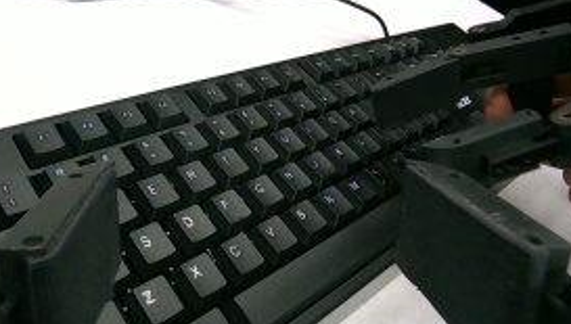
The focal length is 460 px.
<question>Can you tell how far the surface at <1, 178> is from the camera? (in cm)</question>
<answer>15.3 cm.</answer>
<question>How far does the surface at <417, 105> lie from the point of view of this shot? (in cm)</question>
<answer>22.6 cm.</answer>
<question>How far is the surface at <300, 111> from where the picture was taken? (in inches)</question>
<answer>9.6 in.</answer>
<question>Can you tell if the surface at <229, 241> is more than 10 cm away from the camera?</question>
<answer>Yes.</answer>
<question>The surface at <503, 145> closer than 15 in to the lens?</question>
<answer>Yes.</answer>
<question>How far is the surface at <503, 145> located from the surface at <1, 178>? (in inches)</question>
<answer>7.6 in.</answer>
